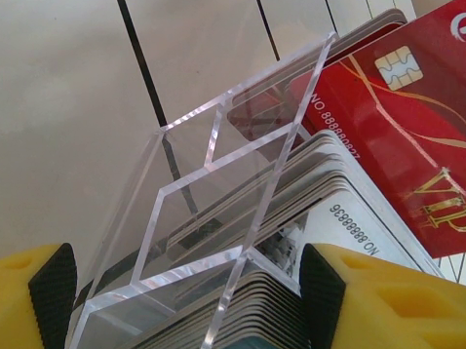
1. Hey, is the red VIP card at [407, 100] within 6 inches of your fingertips right now?
yes
